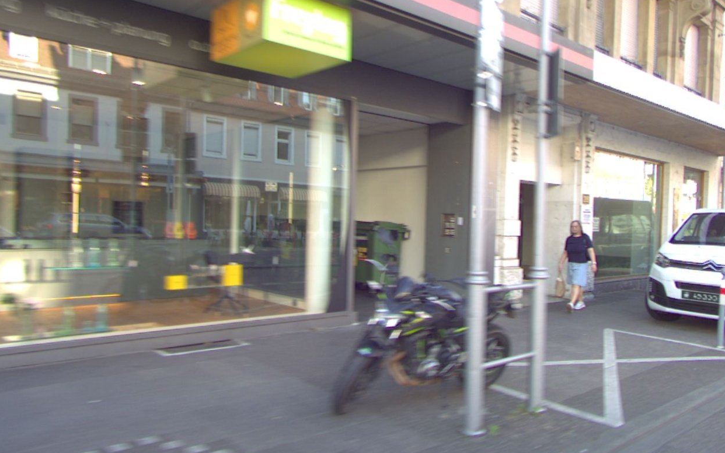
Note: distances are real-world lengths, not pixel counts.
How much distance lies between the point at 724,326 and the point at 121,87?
865 cm

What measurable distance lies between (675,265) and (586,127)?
378cm

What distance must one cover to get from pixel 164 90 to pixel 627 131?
10311 mm

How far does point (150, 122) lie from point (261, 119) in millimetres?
2564

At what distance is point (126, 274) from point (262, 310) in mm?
2113

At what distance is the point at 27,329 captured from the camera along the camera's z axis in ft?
18.4

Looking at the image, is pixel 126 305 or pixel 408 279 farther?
pixel 126 305

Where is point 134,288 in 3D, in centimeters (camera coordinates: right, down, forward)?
(-353, 91, 879)

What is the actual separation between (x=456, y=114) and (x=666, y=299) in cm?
424

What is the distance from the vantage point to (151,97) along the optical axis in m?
8.47

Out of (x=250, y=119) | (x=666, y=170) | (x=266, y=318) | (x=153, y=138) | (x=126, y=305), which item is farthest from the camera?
(x=666, y=170)

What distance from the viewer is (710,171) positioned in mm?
17308

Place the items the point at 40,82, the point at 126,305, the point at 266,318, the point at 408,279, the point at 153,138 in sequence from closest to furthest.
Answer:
the point at 408,279 < the point at 266,318 < the point at 40,82 < the point at 126,305 < the point at 153,138

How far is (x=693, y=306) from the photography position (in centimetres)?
886

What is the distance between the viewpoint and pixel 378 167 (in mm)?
11647

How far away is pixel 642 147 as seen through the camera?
14016 millimetres

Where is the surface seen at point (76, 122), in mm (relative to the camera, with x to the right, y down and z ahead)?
(-5414, -1894, 10701)

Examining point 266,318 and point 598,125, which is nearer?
point 266,318

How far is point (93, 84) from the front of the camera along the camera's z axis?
7638 millimetres

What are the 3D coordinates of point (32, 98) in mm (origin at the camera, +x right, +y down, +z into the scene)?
(-5030, -1880, 8612)

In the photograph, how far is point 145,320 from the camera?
21.3 ft

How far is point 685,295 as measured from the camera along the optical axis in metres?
8.83

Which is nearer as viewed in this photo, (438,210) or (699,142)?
(438,210)
